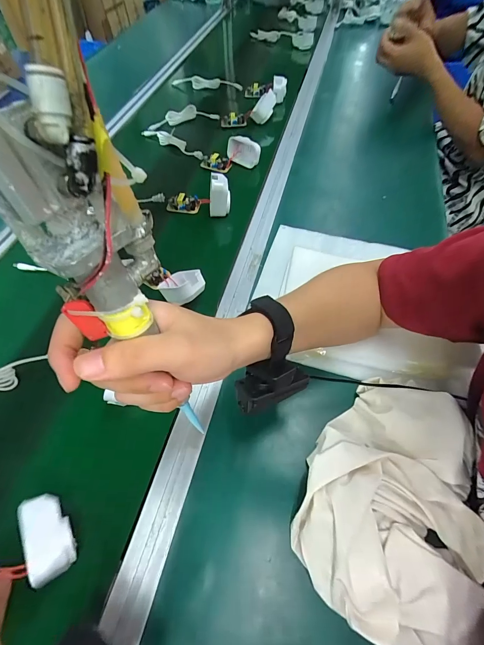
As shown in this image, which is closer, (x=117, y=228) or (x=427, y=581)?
(x=117, y=228)

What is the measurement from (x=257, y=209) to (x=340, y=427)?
41.3 centimetres

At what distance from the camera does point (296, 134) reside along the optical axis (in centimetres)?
70.6

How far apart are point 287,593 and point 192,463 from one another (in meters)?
0.148

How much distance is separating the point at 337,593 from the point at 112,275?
0.314 metres

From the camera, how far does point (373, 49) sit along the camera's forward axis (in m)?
1.152

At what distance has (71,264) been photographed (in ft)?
0.426

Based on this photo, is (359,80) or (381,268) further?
(359,80)

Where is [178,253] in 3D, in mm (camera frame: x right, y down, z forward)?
(-147, -161, 713)

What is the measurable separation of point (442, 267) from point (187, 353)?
0.829 ft

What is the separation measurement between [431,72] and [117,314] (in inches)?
39.84

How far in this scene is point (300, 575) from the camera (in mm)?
289

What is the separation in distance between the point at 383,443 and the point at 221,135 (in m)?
0.776

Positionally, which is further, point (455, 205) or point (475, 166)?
point (455, 205)

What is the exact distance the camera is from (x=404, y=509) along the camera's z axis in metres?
0.274

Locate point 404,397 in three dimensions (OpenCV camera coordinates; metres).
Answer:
(0.179, 0.083, 0.338)

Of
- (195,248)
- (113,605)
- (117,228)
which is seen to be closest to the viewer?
(117,228)

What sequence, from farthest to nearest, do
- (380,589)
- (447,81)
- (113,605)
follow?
(447,81)
(113,605)
(380,589)

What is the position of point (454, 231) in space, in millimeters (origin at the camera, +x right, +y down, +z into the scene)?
(607, -259, 871)

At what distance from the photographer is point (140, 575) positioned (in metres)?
0.288

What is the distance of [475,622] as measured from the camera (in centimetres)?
25.1

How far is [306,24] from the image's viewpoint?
1201mm

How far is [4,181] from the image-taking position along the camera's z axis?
0.103m
